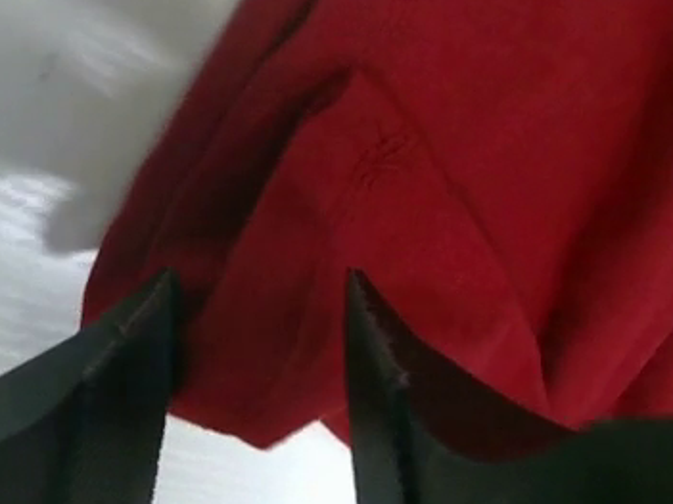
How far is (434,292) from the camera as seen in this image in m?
0.189

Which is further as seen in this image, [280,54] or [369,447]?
[280,54]

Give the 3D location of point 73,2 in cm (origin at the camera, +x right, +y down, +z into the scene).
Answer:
(-4.6, -4.3, 12.6)

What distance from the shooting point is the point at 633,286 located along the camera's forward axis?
0.222 meters

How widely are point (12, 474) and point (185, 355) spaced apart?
0.323ft

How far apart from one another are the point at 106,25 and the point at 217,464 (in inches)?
5.63

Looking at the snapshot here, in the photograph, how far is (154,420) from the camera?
120 millimetres

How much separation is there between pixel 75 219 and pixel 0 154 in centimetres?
2.2

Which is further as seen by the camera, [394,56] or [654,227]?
[654,227]

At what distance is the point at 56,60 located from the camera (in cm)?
13.0

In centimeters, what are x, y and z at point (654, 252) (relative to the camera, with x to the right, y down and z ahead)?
(8.9, 0.0, 21.8)

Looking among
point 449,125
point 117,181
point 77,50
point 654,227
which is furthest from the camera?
point 654,227

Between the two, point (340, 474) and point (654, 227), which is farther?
point (340, 474)

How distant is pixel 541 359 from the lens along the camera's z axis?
0.231 m

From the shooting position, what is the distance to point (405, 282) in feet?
0.598

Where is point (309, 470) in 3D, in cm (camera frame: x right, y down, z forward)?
(-0.9, 7.2, 25.4)

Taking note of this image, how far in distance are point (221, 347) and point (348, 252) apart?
3.5 centimetres

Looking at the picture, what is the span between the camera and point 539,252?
0.703 ft

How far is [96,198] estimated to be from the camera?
152mm

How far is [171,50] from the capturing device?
0.140 meters

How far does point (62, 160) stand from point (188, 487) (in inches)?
4.86

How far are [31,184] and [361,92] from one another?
6.9 cm

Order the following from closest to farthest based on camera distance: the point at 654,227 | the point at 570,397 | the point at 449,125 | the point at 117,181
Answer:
the point at 117,181 → the point at 449,125 → the point at 654,227 → the point at 570,397
